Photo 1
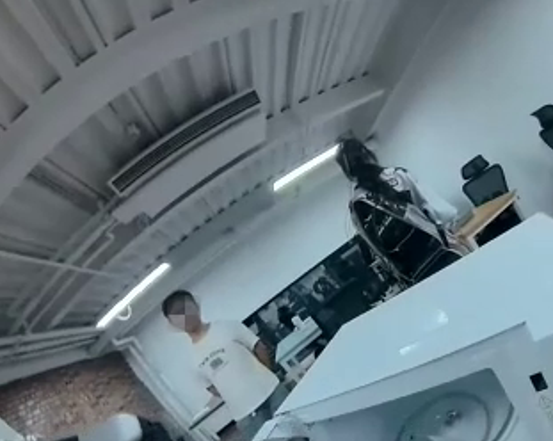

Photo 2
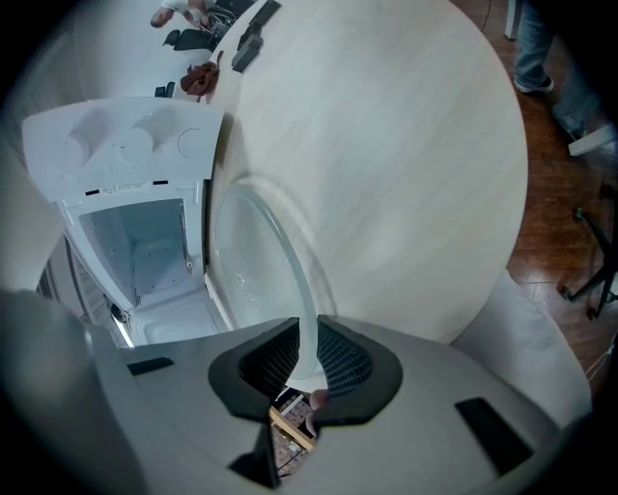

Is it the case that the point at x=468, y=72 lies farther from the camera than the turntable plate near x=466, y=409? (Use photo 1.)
Yes.
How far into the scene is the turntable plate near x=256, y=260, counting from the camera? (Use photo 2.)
It's roughly 0.15 m from the lens.
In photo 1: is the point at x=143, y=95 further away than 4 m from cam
No.
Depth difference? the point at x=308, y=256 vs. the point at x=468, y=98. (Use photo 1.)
Depth difference is 2.06 m.
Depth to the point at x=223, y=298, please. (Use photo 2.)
The depth is 0.32 m.
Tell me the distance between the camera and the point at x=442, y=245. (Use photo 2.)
Maybe 0.05 m.
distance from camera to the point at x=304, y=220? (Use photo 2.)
It's about 0.11 m away.
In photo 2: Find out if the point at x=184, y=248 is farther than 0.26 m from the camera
Yes.
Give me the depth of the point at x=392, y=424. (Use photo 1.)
Its depth is about 0.37 m.
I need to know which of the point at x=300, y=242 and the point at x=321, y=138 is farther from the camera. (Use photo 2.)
The point at x=300, y=242, I'd say.
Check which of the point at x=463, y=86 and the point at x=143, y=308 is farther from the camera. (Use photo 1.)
The point at x=143, y=308.
